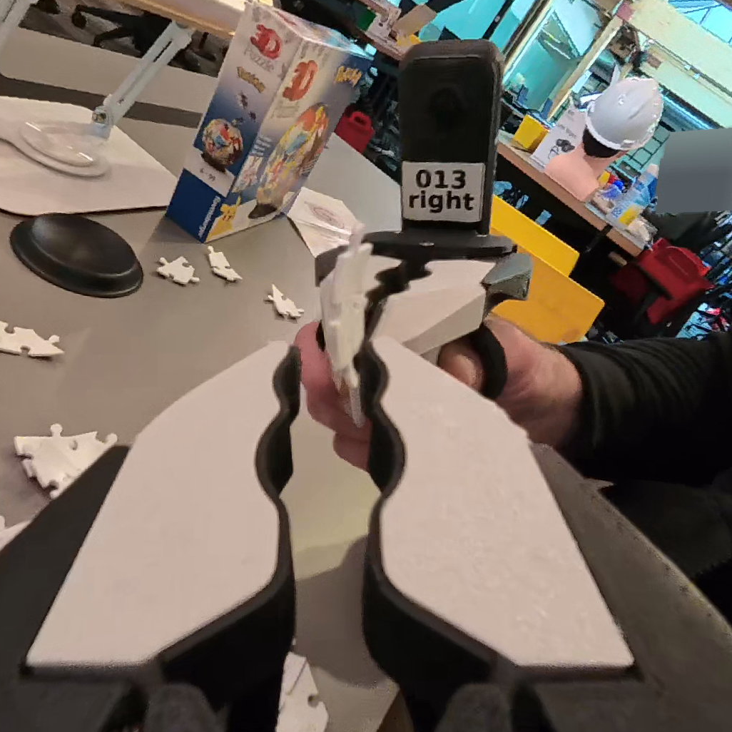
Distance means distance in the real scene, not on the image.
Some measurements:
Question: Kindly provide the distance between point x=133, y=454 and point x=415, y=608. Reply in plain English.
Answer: Between point x=133, y=454 and point x=415, y=608, the distance is 5.0cm.

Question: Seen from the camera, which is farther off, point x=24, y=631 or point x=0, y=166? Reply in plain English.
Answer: As for point x=24, y=631 and point x=0, y=166, the farther away is point x=0, y=166.

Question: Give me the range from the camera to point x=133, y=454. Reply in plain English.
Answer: The estimated depth of point x=133, y=454 from the camera is 8.9cm.

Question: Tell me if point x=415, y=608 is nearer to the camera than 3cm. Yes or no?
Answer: No.

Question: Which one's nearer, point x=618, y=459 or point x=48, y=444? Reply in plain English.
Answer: From the camera's viewpoint, the closer of point x=618, y=459 and point x=48, y=444 is point x=48, y=444.

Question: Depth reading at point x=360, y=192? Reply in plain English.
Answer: The distance between the lens and point x=360, y=192 is 95.2cm.

